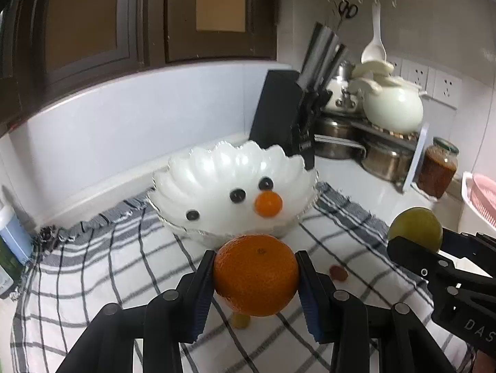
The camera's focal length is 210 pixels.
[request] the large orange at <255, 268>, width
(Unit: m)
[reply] 0.041 metres
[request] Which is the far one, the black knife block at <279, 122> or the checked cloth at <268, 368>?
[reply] The black knife block
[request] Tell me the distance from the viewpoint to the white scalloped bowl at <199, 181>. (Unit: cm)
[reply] 42.7 centimetres
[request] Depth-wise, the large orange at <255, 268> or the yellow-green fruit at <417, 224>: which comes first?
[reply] The large orange
